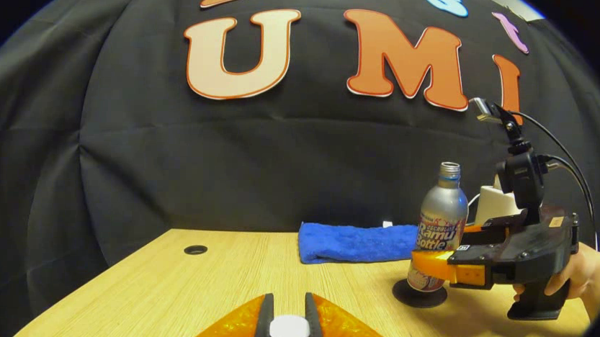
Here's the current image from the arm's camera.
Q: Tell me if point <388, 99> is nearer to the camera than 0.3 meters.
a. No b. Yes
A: a
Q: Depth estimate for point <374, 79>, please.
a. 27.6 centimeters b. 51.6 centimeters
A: b
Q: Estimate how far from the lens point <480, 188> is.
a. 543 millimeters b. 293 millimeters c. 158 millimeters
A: a
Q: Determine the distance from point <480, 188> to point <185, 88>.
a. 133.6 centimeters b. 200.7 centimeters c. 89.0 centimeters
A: c
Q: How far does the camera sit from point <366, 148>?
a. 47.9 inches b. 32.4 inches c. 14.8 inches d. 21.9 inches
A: d
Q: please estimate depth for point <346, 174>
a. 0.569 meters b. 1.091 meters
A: a
